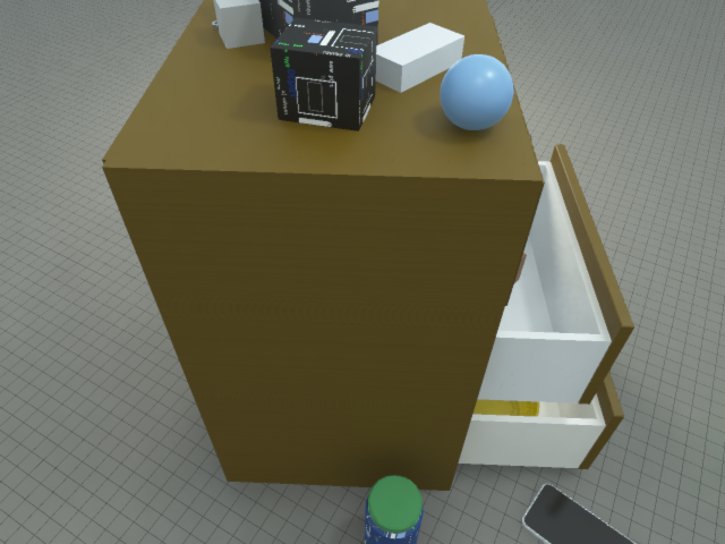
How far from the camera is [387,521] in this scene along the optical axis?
0.564 m

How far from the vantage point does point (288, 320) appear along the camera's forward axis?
465 mm

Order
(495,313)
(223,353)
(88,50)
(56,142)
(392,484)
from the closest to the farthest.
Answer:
(495,313) → (223,353) → (392,484) → (56,142) → (88,50)

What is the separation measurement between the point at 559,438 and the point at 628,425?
182 mm

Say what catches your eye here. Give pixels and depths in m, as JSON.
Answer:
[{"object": "block", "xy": [239, 22], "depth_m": 0.471}, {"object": "jar", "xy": [393, 511], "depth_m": 0.571}, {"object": "ball", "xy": [476, 92], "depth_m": 0.358}]

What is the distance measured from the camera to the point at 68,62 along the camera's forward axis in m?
1.514

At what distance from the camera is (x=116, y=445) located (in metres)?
0.740

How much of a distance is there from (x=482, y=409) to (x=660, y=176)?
0.743 m

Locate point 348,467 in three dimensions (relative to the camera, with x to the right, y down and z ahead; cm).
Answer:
(-1.7, 23.6, 66.4)

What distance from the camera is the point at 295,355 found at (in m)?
0.501

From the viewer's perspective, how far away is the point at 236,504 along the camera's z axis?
0.687 m

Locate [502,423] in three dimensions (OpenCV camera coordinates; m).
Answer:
(0.160, 0.173, 0.631)

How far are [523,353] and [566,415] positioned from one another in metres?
0.251

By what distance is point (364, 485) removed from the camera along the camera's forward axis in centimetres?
70.0

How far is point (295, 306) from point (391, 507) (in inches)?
10.36

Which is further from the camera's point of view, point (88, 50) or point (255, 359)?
point (88, 50)

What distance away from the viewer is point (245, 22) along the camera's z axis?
0.473 meters

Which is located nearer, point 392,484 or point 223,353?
point 223,353
